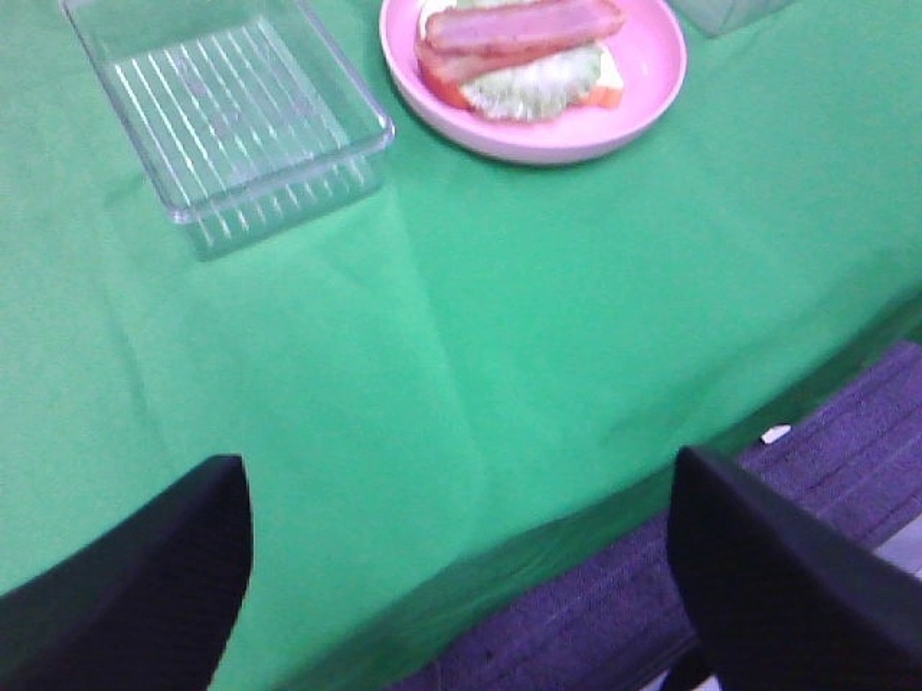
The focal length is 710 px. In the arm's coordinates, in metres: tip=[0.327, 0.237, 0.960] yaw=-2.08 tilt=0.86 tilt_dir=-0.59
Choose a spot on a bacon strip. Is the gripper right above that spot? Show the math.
Bacon strip: at (542, 28)
Spot straight below the gripper: (396, 628)
Offset right in the image ≈ 0.081 m
Offset up in the image ≈ 0.373 m
Image right, in the arm's axes = (cos(yaw), sin(yaw)) = (cos(-2.08), sin(-2.08)) = (-0.487, -0.873)
Image up, in the arm's axes = (-sin(yaw), cos(yaw)) = (0.873, -0.487)
Move = offset right × image right + offset up × image up = 0.081 × (-0.487, -0.873) + 0.373 × (0.873, -0.487) = (0.286, -0.252) m
Goal = tip + move = (0.327, 0.237) + (0.286, -0.252) = (0.613, -0.015) m
Length of the move = √(0.286² + (-0.252)²) = 0.381 m
Lined up (within 0.02 m)? 0.381 ≥ 0.02, so no
